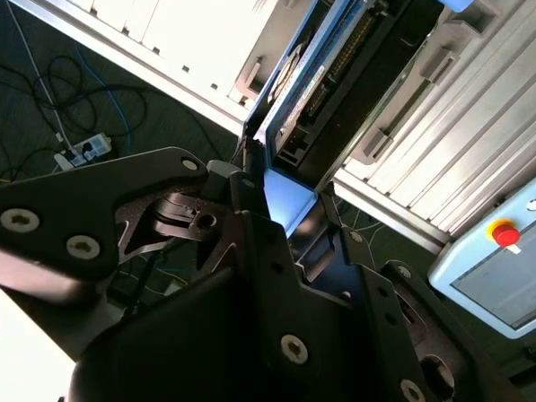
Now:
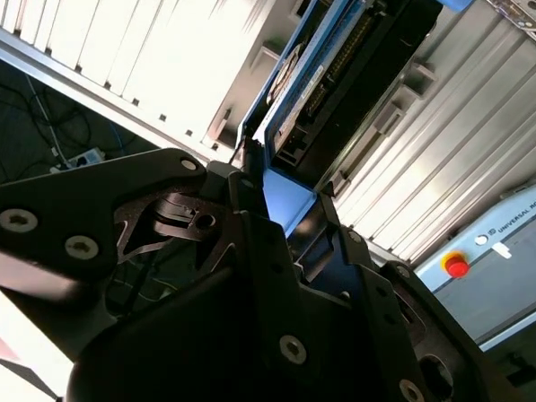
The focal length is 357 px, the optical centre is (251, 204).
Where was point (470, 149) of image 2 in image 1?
[524, 103]
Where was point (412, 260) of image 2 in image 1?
[452, 231]
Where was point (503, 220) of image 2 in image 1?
out of view
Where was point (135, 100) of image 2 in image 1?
[155, 49]
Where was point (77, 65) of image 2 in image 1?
[92, 9]
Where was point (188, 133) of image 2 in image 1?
[214, 86]
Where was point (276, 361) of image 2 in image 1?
on the gripper
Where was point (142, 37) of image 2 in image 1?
out of view
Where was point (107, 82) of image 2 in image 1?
[125, 27]
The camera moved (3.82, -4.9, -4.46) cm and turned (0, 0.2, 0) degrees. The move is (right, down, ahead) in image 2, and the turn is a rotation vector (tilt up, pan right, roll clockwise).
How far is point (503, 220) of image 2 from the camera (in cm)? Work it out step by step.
In image 1: out of view, so can't triangulate
Estimated depth ~ 48.7 cm
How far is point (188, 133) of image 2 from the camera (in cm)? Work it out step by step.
In image 1: (214, 86)
Lens distortion: small
Without the rotation = (214, 86) rotated by (0, -0.2, 0) degrees = (213, 86)
Parallax in y = 86 - 133 = -47 px
Pixels from centre = 86 - 204 = -118 px
Depth = (focal length * move down - pixels from centre * move ahead) / parallax = (357 * (-4.9) - (-118) * (-4.46)) / (-47) = (-1749.3 - 526.28) / (-47) = -2275.58 / (-47) = 48.4 cm
